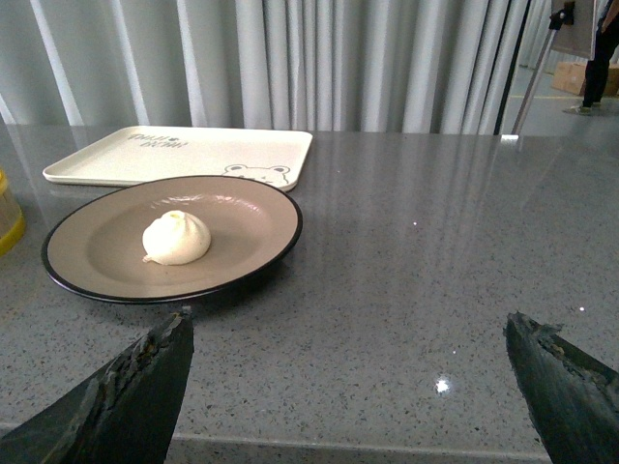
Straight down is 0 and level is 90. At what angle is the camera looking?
61°
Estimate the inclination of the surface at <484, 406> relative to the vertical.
90°
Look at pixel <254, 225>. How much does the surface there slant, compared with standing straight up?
67°
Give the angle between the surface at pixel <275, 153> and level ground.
1°
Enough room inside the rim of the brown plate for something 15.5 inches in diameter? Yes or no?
No
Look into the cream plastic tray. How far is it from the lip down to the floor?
0.4 inches
